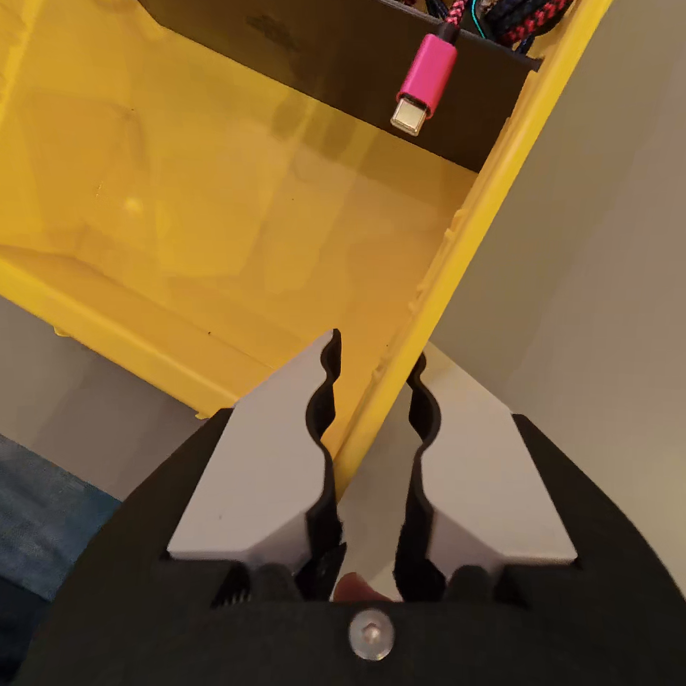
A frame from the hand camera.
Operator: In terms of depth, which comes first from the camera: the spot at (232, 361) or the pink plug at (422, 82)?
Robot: Of the spot at (232, 361) and the pink plug at (422, 82), the lower depth value goes to the pink plug at (422, 82).
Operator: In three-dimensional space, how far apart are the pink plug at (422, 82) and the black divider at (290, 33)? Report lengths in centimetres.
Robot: From the pink plug at (422, 82) to the black divider at (290, 33) it is 7.9 cm.
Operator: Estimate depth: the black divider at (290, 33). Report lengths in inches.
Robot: The black divider at (290, 33) sits 6.3 in from the camera.
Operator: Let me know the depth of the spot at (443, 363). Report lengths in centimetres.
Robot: From the lens, the spot at (443, 363) is about 11.0 cm away.
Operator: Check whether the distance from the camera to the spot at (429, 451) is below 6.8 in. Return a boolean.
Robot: True
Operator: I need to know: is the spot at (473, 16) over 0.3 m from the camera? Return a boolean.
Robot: False
